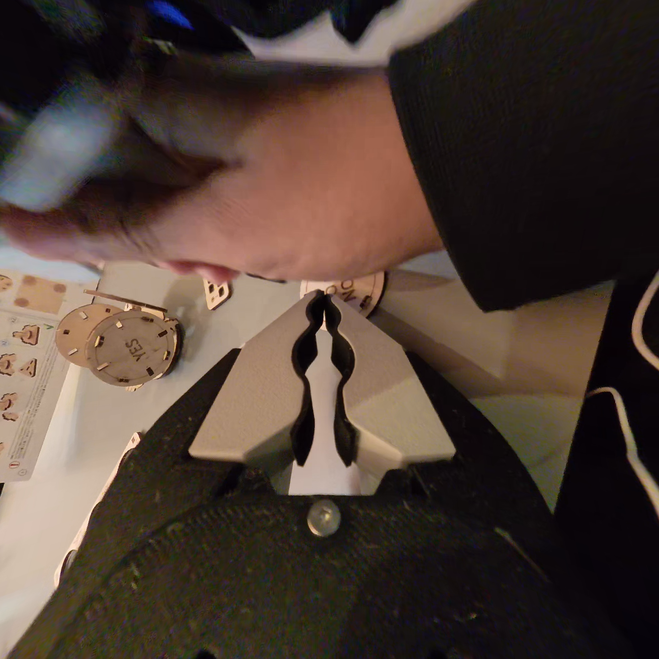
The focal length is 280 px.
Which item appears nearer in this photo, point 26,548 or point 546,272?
point 546,272

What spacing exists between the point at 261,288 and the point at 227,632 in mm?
170

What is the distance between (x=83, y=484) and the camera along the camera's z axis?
27.2cm

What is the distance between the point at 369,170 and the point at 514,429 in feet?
0.33

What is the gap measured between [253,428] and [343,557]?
0.117ft

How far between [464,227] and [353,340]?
5.3 centimetres

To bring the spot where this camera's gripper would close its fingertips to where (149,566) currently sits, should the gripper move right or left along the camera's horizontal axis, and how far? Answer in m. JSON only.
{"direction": "left", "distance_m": 0.029}

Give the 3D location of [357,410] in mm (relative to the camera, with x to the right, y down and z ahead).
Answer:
(8, 22, 76)

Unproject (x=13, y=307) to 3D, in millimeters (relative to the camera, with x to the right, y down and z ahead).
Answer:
(-353, -24, 308)

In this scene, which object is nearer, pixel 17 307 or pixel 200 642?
pixel 200 642

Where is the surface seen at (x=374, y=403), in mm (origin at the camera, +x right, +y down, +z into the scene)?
(13, 21, 78)

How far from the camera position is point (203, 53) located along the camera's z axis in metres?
0.07

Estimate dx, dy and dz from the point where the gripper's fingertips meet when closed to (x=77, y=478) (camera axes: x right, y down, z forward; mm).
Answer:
(-258, 167, 130)

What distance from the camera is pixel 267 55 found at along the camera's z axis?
0.641 feet

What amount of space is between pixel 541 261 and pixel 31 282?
466mm

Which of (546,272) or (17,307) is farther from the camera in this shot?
(17,307)

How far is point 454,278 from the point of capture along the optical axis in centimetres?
12.3

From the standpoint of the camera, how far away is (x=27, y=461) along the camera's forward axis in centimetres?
30.5

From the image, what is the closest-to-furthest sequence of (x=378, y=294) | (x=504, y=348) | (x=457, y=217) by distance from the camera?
(x=457, y=217) → (x=504, y=348) → (x=378, y=294)

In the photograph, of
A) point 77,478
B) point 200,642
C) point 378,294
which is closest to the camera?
point 200,642

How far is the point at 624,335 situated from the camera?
0.09 m

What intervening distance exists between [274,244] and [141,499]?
6.6 cm

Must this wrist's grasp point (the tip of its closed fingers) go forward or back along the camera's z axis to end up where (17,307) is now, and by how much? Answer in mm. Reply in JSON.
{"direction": "forward", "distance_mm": 158}

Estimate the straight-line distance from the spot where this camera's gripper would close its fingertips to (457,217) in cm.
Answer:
9.7

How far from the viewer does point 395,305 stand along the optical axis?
13.5cm

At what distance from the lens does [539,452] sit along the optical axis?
0.10m

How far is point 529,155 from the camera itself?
5.0 centimetres
